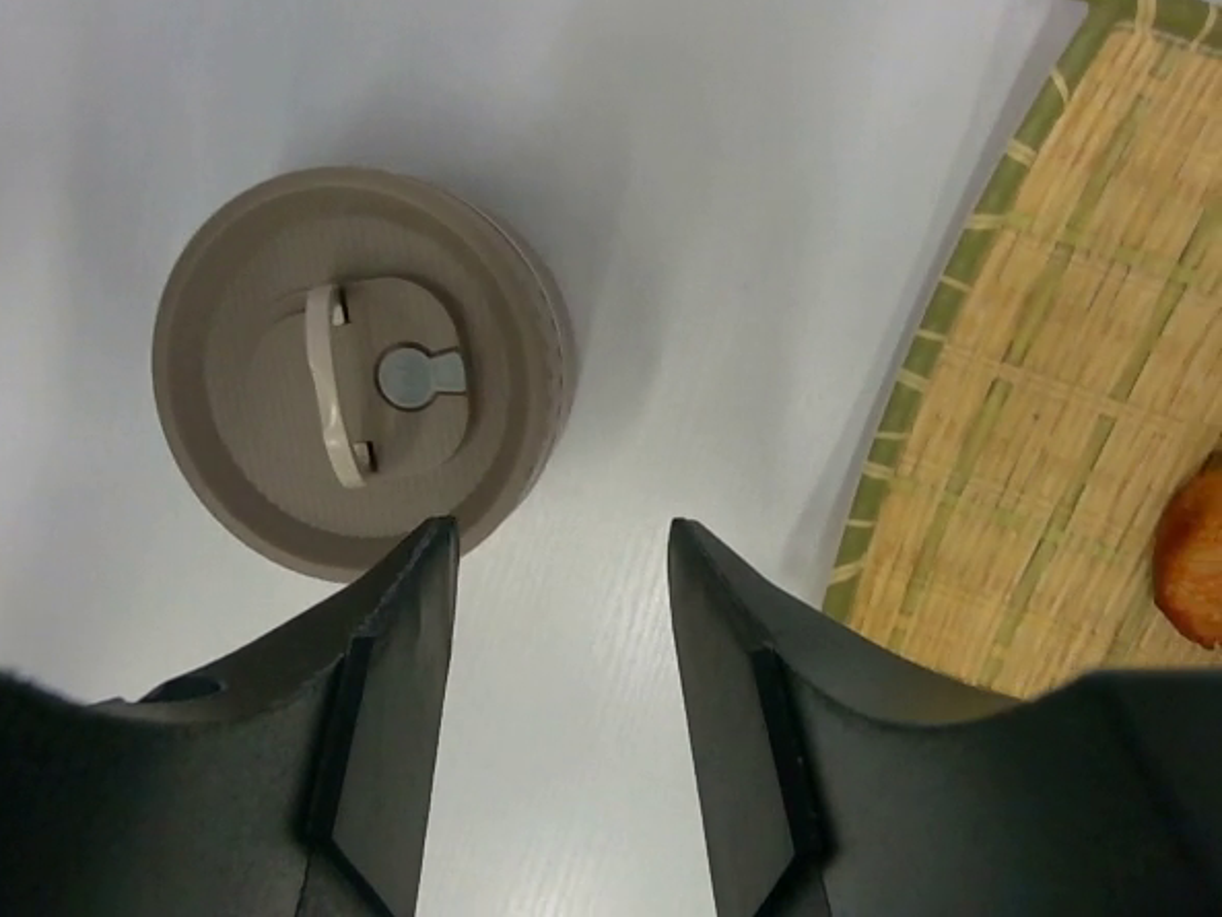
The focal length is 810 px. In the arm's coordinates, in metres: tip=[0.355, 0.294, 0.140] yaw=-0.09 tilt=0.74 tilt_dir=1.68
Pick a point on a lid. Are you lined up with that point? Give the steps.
Lid: pixel (363, 365)
Spot straight below the gripper: (632, 433)
Offset right in the image ≈ -0.065 m
Offset up in the image ≈ 0.026 m
Image right, in the arm's axes = (cos(yaw), sin(yaw)) = (cos(-0.09), sin(-0.09)) = (0.996, -0.090)
Image up, in the arm's axes = (-sin(yaw), cos(yaw)) = (0.090, 0.996)
Move = offset right * image right + offset up * image up = -0.065 * (0.996, -0.090) + 0.026 * (0.090, 0.996) = (-0.062, 0.032) m
Target = tip + move = (0.355, 0.294) + (-0.062, 0.032) = (0.293, 0.326) m
Distance to move = sqrt((-0.062)^2 + 0.032^2) = 0.070 m
Lined up (within 0.02 m)? 0.070 >= 0.02, so no
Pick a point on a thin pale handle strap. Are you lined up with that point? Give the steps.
Thin pale handle strap: pixel (326, 314)
Spot straight below the gripper: (632, 433)
Offset right in the image ≈ -0.072 m
Offset up in the image ≈ 0.041 m
Image right, in the arm's axes = (cos(yaw), sin(yaw)) = (cos(-0.09), sin(-0.09)) = (0.996, -0.090)
Image up, in the arm's axes = (-sin(yaw), cos(yaw)) = (0.090, 0.996)
Move = offset right * image right + offset up * image up = -0.072 * (0.996, -0.090) + 0.041 * (0.090, 0.996) = (-0.068, 0.047) m
Target = tip + move = (0.355, 0.294) + (-0.068, 0.047) = (0.287, 0.341) m
Distance to move = sqrt((-0.068)^2 + 0.047^2) = 0.083 m
Lined up (within 0.02 m)? 0.083 >= 0.02, so no
